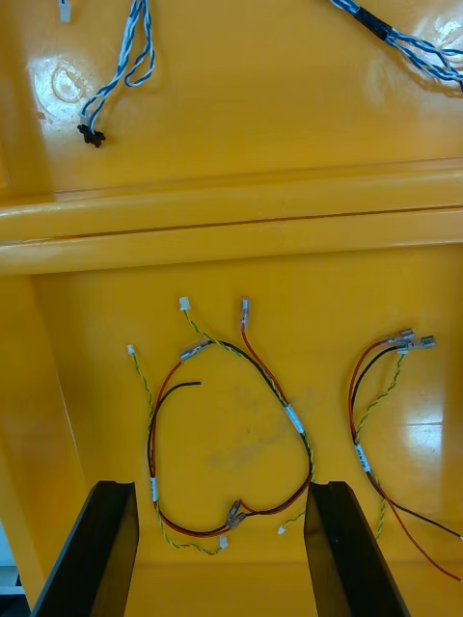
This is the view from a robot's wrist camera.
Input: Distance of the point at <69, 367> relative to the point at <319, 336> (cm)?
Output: 17cm.
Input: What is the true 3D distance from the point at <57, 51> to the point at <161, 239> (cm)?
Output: 13cm.
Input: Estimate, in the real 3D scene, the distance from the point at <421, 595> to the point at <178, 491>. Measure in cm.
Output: 20cm.
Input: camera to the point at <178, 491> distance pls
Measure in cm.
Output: 29cm.
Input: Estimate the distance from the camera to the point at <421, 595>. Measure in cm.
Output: 29cm.
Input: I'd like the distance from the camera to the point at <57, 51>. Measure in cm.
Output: 20cm.
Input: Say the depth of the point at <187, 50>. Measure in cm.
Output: 20cm.
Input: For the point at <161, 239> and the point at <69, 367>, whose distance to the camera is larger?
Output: The point at <69, 367>.
